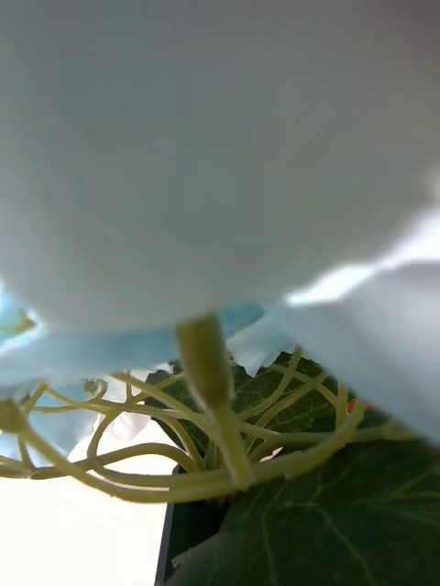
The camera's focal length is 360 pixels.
(1) For this image, determine the depth of the spot at pixel column 152, row 563. Measure in mm. Number only.
Solution: 302
(2) Quick sanity check: the spot at pixel column 85, row 540 more than 140 mm out from the camera? Reply YES or NO.
Solution: YES
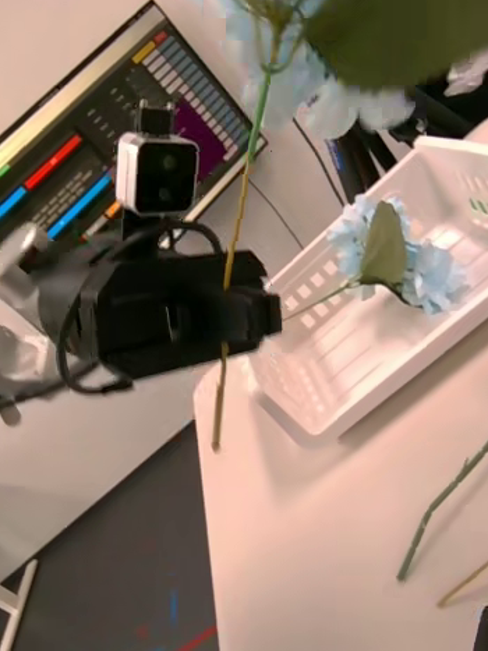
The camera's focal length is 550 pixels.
(3) For this image, determine the depth of the spot at pixel column 483, row 77. Measure in mm. Number only.
Solution: 1379
(4) Quick sanity check: the spot at pixel column 69, row 604 more than 2000 mm out from the camera? Reply YES or NO.
Solution: YES
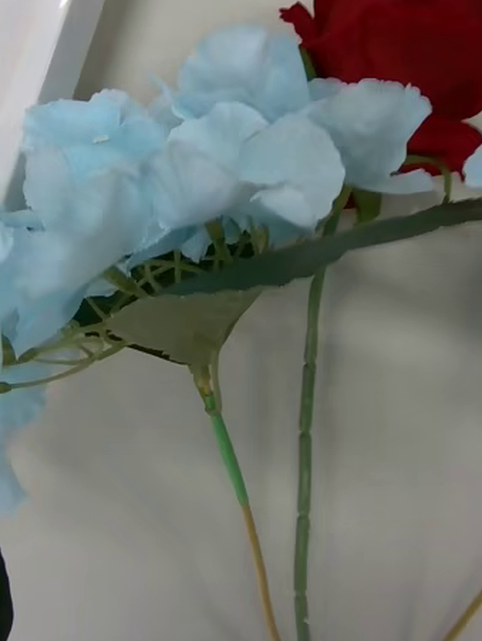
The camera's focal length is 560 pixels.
(5) For this image, determine the depth of the spot at pixel column 447, row 128. Measure in mm. Number only.
Solution: 185
(6) Quick sanity check: the spot at pixel column 346, row 607 more than 510 mm out from the camera? Reply YES or NO.
Solution: NO
